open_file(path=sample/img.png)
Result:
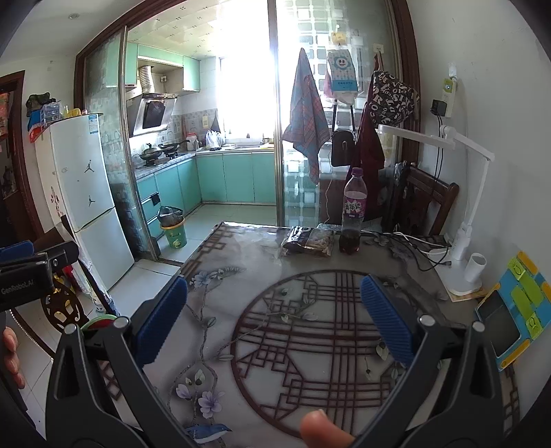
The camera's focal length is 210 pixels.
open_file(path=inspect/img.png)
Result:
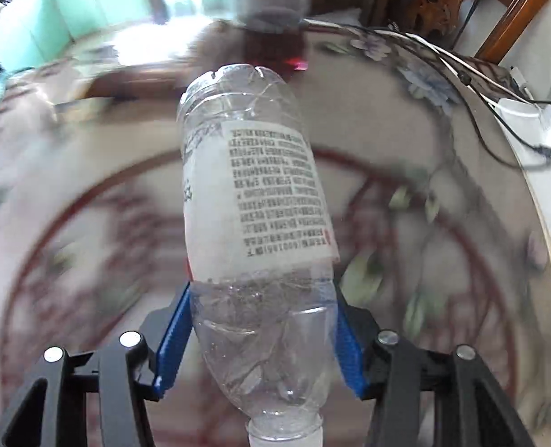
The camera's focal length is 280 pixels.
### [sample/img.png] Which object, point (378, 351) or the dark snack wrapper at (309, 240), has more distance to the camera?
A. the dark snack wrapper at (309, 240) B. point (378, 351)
A

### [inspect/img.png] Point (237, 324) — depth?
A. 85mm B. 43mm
A

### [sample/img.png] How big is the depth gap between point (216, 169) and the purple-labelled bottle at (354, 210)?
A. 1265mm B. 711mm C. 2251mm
C

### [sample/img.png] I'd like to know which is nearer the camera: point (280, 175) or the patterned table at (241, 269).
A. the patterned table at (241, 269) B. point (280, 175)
A

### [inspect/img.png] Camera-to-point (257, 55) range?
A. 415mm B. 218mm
B

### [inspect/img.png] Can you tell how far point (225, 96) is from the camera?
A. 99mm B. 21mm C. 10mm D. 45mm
A

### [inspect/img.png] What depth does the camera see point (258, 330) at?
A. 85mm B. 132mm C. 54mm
A

